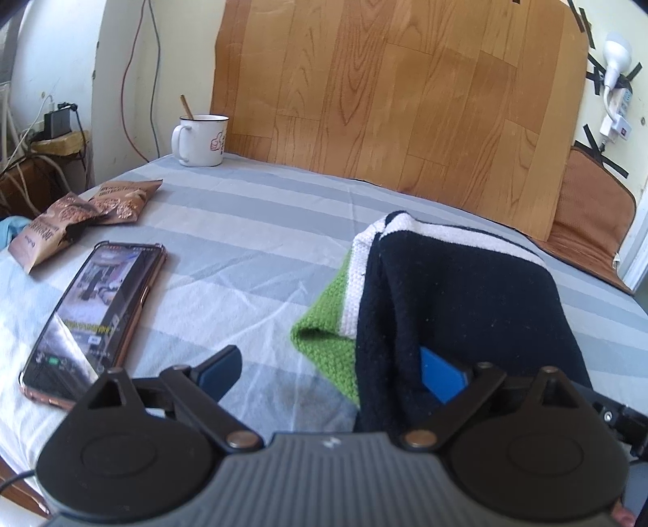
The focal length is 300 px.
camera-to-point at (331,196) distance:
450 mm.
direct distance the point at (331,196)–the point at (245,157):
254 mm.
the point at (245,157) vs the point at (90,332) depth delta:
428 mm.
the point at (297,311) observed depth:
228 mm.
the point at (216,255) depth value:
265 mm.
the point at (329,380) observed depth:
184 mm.
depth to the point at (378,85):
483 mm.
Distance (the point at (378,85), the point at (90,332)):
574 mm.
